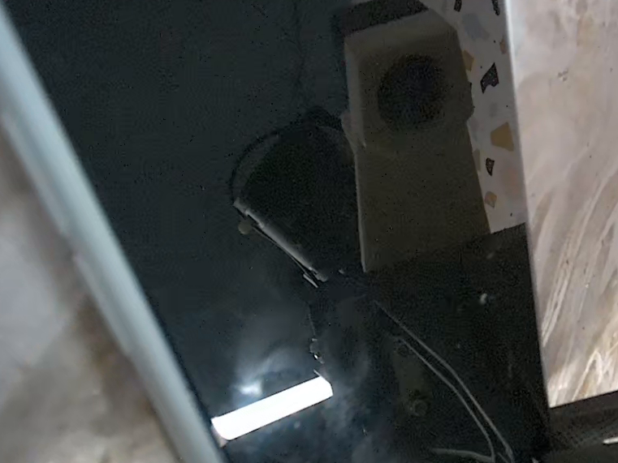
Guess how far pixel <356, 423> is from the lens.
A) 9 cm
B) 16 cm
Answer: A)
Do you think pixel <555, 417> or pixel <330, 436> is closer to the camera?
A) pixel <555, 417>
B) pixel <330, 436>
Answer: B)
Compute the norm of the vector from the phone @ <203, 242> to pixel <542, 386>.
A) 8 cm
B) 4 cm
Answer: A)
What's the distance to the phone @ <203, 242> from the camera position?
A) 4 cm
B) 2 cm
C) 8 cm
Answer: C)
Pixel <270, 409> is how far from the camera?
A) 8 cm
B) 4 cm
C) 1 cm
D) 2 cm
Answer: A)
depth from camera for pixel <137, 191>
A) 3 cm
B) 7 cm
C) 11 cm
D) 4 cm
Answer: B)
